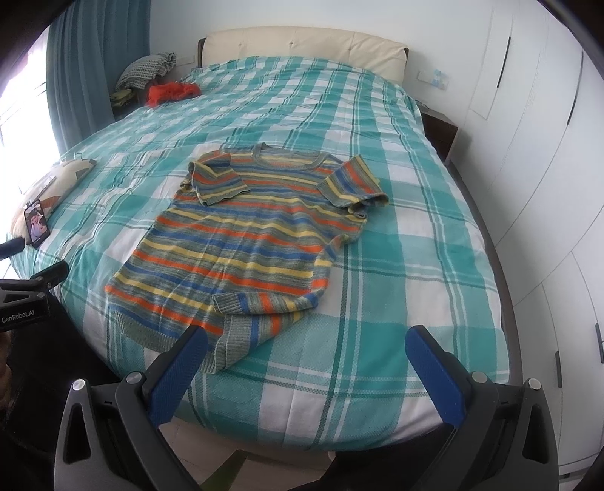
Locate a small striped knit T-shirt and estimate the distance from the camera (centimeters). If something is missing from the image, reply NOT_FOUND.
(249,242), 34 centimetres
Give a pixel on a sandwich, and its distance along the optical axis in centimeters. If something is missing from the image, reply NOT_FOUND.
NOT_FOUND
farther from camera: pixel (118,194) than pixel (204,262)?
yes
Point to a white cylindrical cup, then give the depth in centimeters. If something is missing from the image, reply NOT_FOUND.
NOT_FOUND
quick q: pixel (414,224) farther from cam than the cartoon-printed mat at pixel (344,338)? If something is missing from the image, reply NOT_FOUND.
NOT_FOUND
Where in the image can you see a red garment? If something is missing from the image, reply NOT_FOUND.
(172,93)
Find the teal-and-white checked bed. Give the pixel, then the depth in centimeters. If something is missing from the image, reply NOT_FOUND.
(396,234), 39 centimetres
